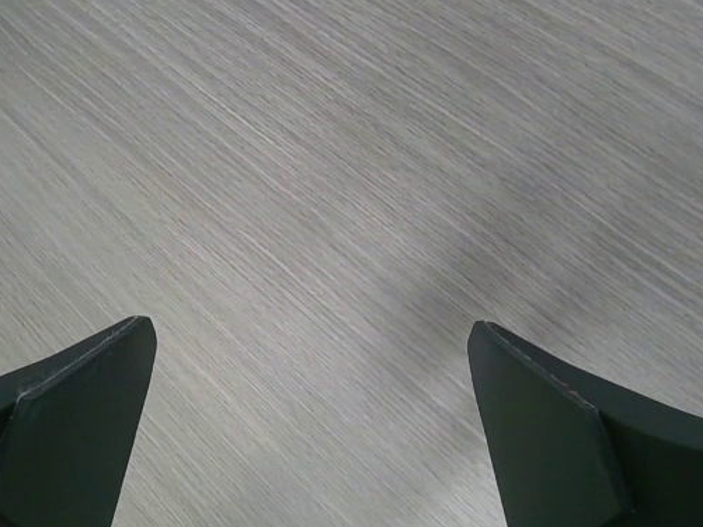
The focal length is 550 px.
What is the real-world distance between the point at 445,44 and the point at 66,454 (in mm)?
264

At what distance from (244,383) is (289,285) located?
0.065 meters

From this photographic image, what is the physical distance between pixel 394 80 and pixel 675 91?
0.131 m

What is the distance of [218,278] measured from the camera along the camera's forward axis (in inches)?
12.88

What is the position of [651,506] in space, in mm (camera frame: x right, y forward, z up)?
(38, 71, -31)

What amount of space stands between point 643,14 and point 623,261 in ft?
0.376

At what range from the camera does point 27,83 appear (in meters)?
0.380

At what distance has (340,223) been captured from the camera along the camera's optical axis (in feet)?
0.998

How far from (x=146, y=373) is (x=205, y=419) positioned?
0.199m

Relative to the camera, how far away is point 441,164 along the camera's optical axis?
288 millimetres

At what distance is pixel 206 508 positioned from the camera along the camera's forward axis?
0.326m

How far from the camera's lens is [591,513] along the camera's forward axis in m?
0.086

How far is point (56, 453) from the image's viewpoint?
0.093 meters

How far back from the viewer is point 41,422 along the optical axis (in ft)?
0.286

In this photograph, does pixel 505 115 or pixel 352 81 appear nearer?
pixel 505 115

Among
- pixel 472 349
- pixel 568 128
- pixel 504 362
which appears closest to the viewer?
pixel 504 362

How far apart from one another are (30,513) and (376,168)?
24.1 cm

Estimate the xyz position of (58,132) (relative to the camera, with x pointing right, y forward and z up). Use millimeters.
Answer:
(-204, 369, 91)

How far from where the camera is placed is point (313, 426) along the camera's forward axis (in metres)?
0.306

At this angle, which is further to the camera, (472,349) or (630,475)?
(472,349)

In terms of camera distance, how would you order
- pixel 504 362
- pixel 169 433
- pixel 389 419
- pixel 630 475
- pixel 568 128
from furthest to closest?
pixel 169 433 → pixel 389 419 → pixel 568 128 → pixel 504 362 → pixel 630 475

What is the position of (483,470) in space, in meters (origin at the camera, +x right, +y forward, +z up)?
(0.066, 0.277, -0.104)

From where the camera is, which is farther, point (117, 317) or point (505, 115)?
point (117, 317)
